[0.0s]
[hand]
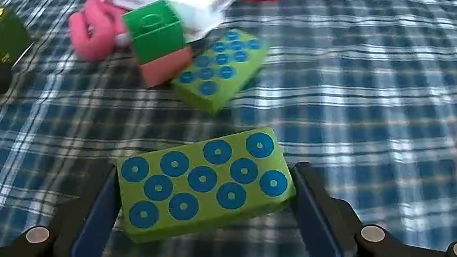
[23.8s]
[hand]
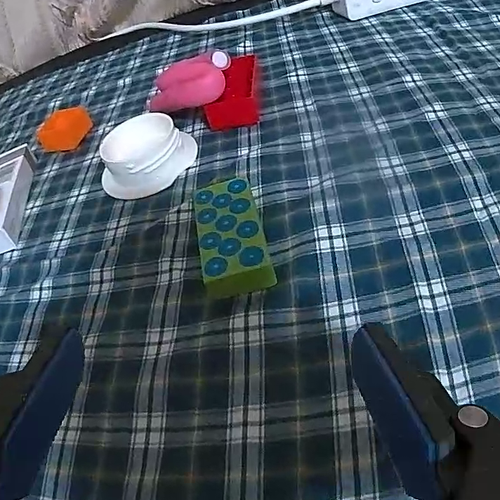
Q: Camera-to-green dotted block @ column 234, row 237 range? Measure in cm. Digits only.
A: 18.8
